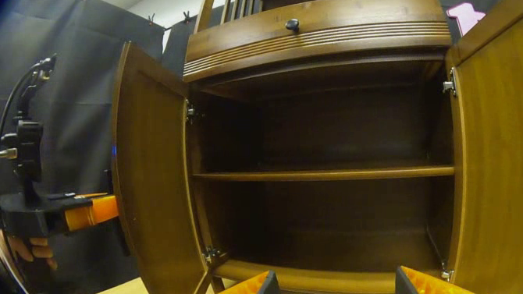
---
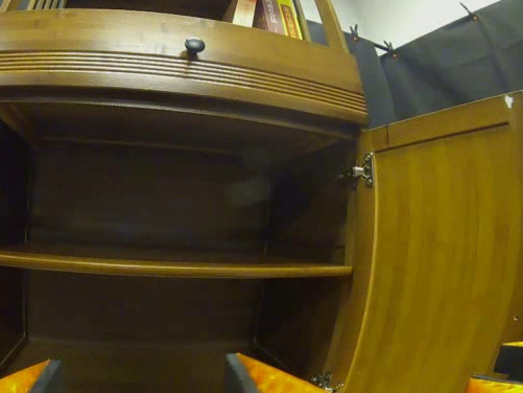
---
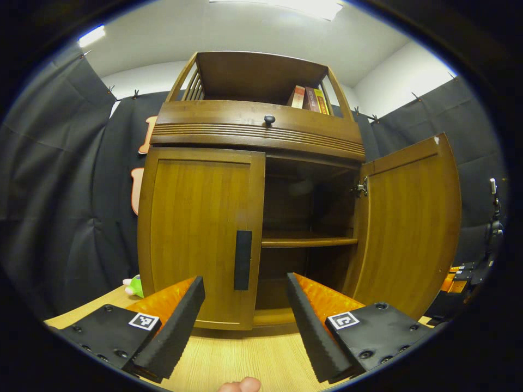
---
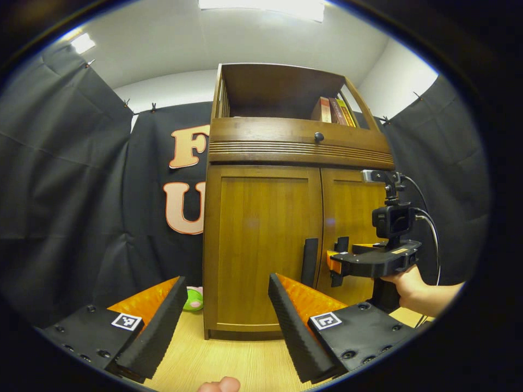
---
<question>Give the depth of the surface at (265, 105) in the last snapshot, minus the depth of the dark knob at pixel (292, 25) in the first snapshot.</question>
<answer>16.3 in</answer>
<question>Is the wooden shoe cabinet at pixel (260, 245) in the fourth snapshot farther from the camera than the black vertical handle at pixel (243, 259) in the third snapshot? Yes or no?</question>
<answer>Yes</answer>
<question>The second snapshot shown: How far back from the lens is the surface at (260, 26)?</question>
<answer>25.0 in</answer>
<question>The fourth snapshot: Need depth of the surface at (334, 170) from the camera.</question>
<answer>17.2 in</answer>
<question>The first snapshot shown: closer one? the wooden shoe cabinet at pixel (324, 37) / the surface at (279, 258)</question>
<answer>The wooden shoe cabinet at pixel (324, 37)</answer>
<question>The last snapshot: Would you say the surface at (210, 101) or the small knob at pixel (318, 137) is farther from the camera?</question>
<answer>The surface at (210, 101)</answer>
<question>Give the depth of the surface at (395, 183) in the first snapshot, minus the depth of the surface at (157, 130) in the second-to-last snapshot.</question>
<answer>15.8 in</answer>
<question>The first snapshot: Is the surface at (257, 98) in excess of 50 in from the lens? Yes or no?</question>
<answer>No</answer>
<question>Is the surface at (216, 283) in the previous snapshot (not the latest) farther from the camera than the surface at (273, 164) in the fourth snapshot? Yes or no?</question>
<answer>No</answer>
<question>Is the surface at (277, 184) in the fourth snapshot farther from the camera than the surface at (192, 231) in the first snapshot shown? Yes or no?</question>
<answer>No</answer>
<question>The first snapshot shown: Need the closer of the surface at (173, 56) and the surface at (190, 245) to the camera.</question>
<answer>The surface at (190, 245)</answer>
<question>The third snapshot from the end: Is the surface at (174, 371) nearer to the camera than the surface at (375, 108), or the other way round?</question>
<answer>The surface at (174, 371)</answer>
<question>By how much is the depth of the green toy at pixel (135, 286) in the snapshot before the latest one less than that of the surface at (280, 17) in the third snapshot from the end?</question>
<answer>7.4 in</answer>
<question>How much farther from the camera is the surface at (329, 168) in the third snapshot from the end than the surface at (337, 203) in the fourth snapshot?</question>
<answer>6.3 in</answer>
